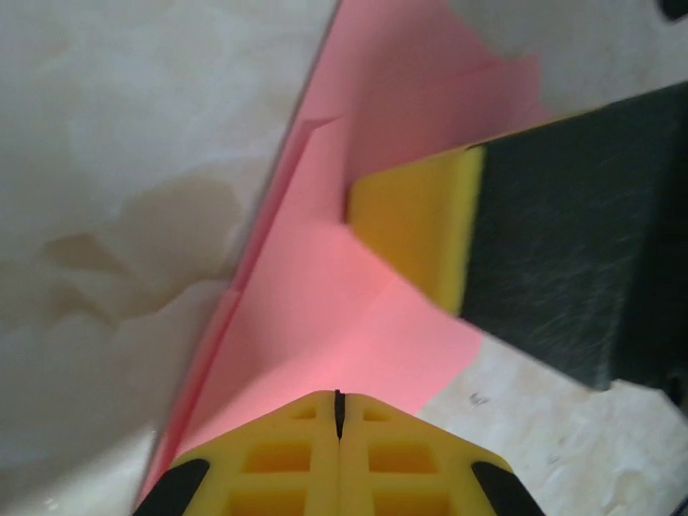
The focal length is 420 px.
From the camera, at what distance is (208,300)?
9.9cm

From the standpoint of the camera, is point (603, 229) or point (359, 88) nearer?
point (603, 229)

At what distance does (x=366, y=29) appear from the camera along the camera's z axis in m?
0.111

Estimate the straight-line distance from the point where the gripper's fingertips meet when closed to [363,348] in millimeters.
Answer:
35

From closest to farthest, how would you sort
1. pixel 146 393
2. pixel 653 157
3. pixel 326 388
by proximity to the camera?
pixel 653 157
pixel 146 393
pixel 326 388

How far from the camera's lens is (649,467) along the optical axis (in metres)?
0.281

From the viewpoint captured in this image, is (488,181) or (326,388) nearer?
(488,181)

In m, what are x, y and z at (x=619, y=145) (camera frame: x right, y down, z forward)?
(0.049, -0.020, 0.072)

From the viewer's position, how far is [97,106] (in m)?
0.081

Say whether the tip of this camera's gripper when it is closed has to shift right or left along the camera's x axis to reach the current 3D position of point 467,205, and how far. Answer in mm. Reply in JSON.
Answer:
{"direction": "right", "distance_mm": 25}

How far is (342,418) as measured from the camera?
78 mm

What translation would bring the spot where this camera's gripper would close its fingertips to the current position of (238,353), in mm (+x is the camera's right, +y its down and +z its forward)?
(-25, -12, 11)

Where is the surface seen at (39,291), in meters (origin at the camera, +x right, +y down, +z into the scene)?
(-0.057, 0.006, 0.080)

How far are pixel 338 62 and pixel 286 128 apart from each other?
0.075 feet

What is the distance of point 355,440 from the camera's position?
70 mm

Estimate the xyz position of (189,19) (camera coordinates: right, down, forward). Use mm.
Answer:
(-31, -50, 87)

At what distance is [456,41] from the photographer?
12.9 cm

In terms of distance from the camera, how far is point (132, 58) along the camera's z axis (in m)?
0.083

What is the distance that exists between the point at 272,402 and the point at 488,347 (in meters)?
0.090

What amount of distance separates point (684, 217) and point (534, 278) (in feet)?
0.091

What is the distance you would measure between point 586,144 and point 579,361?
4.1 cm

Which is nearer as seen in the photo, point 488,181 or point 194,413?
point 488,181

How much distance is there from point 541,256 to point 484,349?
89mm

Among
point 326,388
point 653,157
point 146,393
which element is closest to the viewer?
point 653,157

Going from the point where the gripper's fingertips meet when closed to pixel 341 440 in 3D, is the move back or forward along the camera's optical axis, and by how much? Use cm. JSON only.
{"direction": "back", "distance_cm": 2.3}

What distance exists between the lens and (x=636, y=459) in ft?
0.874

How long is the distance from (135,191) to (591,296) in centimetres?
9.2
